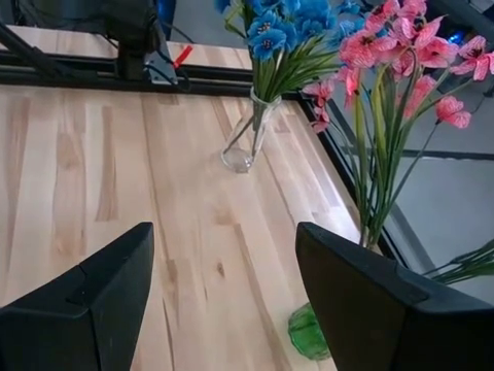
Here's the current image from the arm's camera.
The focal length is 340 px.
Input: which way to nudge the arm for the green vase near 312,335, left or right
Tell me briefly.
Output: Right, that's it.
Input: Give the vertical distance between the gripper's pointing direction and the green vase near 312,335 in the hand-mounted camera view. (Unit: meters) Answer in a sentence.
Output: Moving 0.255 meters down aligns it.
